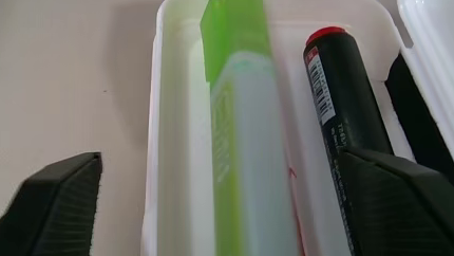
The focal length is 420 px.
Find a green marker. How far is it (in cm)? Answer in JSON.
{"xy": [247, 185], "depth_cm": 12.3}
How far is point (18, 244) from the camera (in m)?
0.064
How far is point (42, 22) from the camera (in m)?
0.183
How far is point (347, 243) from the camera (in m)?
0.125
